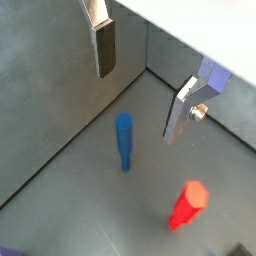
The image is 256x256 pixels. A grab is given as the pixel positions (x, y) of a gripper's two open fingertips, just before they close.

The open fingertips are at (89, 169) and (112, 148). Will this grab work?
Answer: No

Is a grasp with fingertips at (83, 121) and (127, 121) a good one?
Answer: No

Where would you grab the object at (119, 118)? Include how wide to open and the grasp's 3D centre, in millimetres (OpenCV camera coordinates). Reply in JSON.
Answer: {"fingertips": [[108, 139], [139, 137]], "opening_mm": 44, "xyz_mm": [-1, 10, 224]}

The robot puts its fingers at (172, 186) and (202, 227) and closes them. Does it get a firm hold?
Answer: Yes

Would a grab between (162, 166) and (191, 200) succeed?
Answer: No

